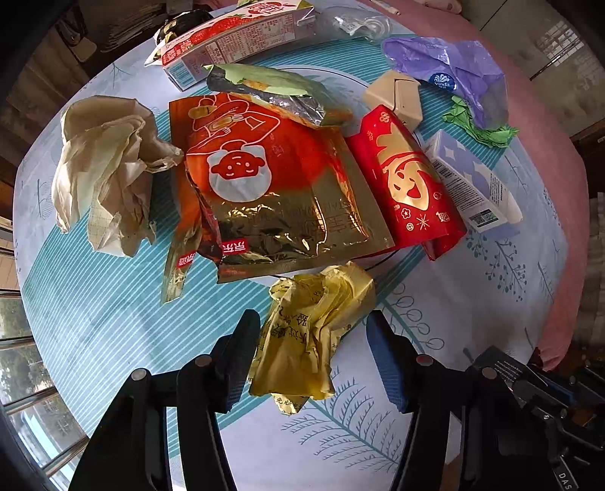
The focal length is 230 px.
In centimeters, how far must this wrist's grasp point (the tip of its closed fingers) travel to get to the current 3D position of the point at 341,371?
4.5

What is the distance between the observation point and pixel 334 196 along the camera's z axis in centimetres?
13.2

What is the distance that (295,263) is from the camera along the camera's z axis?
0.387 ft

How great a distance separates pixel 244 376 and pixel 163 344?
8.0 cm

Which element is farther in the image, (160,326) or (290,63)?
(290,63)

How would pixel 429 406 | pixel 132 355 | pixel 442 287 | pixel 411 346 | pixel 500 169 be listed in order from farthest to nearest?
pixel 500 169, pixel 442 287, pixel 132 355, pixel 411 346, pixel 429 406

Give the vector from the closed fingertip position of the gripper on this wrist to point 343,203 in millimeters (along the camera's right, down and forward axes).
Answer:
(19, -68, 3)

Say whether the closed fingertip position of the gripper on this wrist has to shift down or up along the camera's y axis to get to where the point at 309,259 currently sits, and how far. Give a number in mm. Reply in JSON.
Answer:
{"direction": "up", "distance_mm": 35}

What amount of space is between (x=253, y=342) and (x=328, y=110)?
0.406 feet

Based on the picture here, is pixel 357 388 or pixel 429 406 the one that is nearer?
pixel 429 406

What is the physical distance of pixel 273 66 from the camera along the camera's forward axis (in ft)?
0.536

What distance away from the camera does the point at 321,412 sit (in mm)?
134

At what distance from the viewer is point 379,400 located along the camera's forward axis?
14.1 cm

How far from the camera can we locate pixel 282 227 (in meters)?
0.116

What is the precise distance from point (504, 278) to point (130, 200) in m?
0.304

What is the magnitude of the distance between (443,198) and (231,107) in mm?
150

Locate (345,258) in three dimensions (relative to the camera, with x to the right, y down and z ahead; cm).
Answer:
(1.8, -0.1, 12.5)

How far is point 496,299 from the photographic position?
167 mm

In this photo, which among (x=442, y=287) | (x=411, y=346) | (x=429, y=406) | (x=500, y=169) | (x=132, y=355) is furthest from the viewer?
(x=500, y=169)

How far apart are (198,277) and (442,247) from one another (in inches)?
6.39

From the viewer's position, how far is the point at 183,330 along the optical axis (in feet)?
0.421

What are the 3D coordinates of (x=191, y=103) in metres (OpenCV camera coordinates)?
(-0.091, -0.118, 0.130)

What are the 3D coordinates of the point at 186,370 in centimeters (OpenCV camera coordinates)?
(-4.4, 3.9, 6.6)

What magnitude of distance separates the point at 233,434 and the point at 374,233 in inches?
6.51

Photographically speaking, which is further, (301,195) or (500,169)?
(500,169)

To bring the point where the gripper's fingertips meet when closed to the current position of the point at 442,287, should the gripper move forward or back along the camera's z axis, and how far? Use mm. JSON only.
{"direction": "forward", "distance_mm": 28}

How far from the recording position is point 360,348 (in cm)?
14.3
